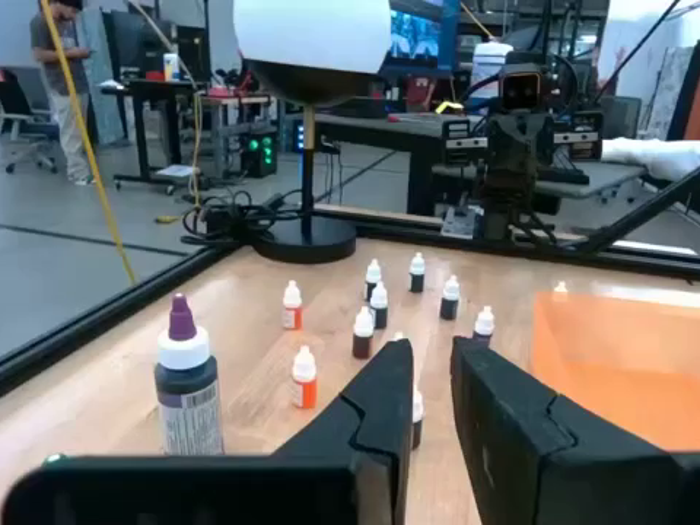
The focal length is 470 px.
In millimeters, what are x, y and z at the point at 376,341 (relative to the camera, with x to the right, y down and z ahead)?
(27, 78, 464)

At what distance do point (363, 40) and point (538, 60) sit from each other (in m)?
0.231

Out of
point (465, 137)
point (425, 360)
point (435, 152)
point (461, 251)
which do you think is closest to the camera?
point (425, 360)

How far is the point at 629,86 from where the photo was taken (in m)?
4.206

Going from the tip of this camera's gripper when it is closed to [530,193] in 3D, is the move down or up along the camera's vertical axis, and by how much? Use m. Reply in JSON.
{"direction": "up", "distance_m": 0.124}

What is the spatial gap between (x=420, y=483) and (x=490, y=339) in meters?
0.216

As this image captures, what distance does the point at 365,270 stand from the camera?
64.4 centimetres

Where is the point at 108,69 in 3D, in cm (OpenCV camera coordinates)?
(-211.7, -170.2, 430.6)

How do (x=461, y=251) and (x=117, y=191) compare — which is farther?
(x=117, y=191)

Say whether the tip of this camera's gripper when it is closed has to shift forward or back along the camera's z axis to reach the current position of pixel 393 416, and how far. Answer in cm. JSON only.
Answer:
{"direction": "back", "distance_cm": 4.1}

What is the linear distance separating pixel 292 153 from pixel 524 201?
4993 mm

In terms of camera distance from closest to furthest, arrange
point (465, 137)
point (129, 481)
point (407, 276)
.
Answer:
1. point (129, 481)
2. point (465, 137)
3. point (407, 276)

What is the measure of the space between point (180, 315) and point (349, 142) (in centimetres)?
109.7

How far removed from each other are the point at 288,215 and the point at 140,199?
13.194ft

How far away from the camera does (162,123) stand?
14.761ft

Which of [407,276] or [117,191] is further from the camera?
[117,191]

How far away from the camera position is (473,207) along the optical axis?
2.522ft

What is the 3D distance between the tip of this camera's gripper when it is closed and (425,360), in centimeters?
33.8

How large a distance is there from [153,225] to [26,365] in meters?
3.453

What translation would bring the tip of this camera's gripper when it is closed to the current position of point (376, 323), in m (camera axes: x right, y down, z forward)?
(0.011, 0.042, 0.378)

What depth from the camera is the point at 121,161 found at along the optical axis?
15.775ft

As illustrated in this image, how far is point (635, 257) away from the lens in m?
0.698

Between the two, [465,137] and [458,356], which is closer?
[458,356]

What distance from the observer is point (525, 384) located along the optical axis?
7.7 cm

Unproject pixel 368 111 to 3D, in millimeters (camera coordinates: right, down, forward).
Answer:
(57, -451, 1416)

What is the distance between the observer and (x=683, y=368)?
1.362 feet

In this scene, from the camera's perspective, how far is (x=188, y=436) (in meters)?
0.277
